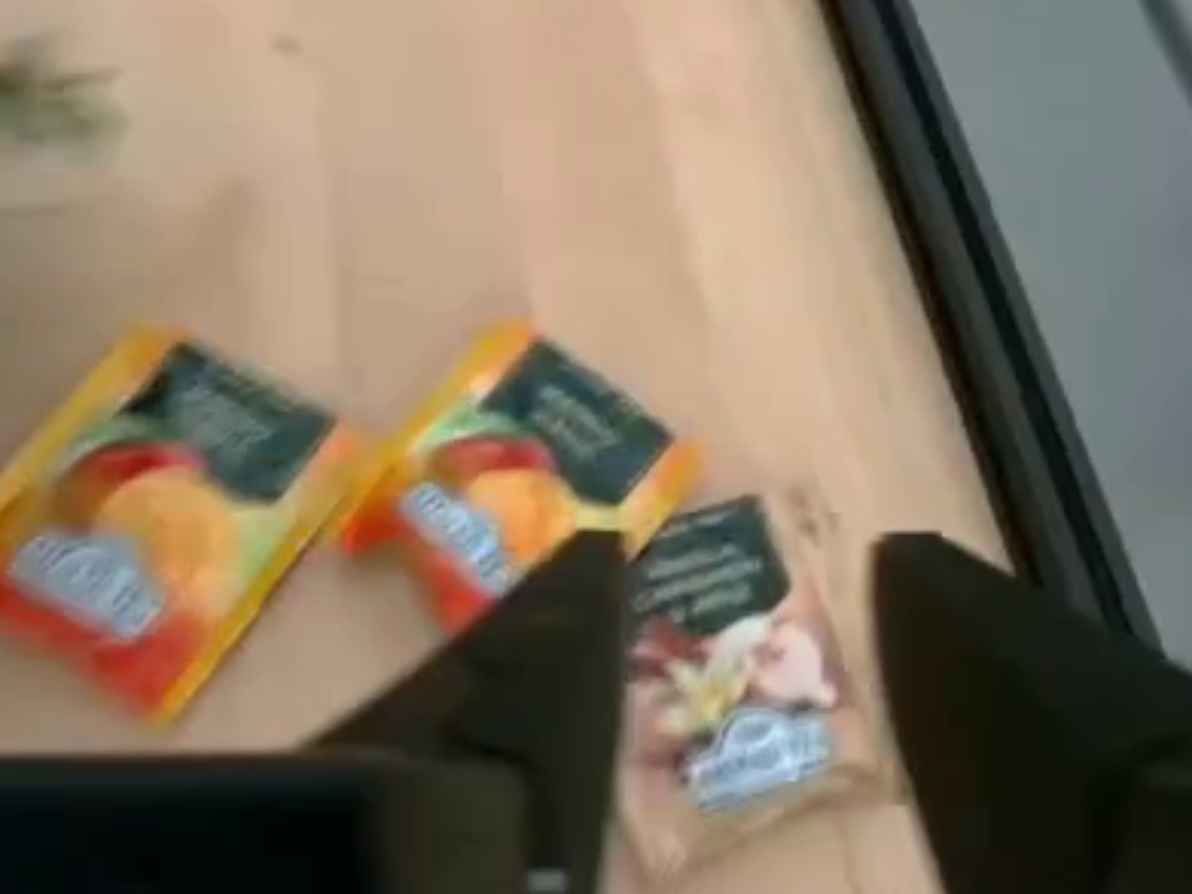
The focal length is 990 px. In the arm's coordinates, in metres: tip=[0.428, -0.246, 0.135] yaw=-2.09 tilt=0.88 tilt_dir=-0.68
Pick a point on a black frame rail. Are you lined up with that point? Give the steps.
Black frame rail: at (955, 227)
Going straight down, the gripper lands at: (591, 745)
Error right in the picture ~ 0.096 m
Error up in the picture ~ 0.139 m
Picture right, in the arm's axes = (cos(yaw), sin(yaw)) = (cos(-2.09), sin(-2.09)) = (-0.496, -0.868)
Picture up, in the arm's axes = (-sin(yaw), cos(yaw)) = (0.868, -0.496)
Move = error right * picture right + error up * picture up = 0.096 * (-0.496, -0.868) + 0.139 * (0.868, -0.496) = (0.073, -0.152) m
Goal = tip + move = (0.428, -0.246) + (0.073, -0.152) = (0.501, -0.398) m
Length of the move = sqrt(0.073**2 + (-0.152)**2) = 0.169 m
Lined up (within 0.02 m)? 0.169 >= 0.02, so no
